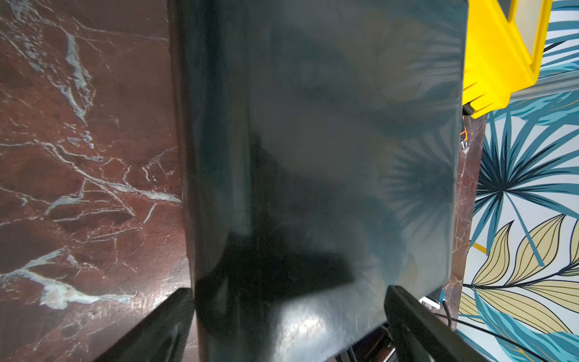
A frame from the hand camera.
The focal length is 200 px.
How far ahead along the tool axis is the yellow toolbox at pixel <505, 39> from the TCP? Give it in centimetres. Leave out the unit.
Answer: 15.7
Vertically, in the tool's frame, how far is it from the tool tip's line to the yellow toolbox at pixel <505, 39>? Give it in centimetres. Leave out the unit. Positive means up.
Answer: 11.2
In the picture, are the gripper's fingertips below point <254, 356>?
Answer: no
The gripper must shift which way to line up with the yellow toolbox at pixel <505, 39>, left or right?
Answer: right
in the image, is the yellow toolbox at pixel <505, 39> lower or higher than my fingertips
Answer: higher
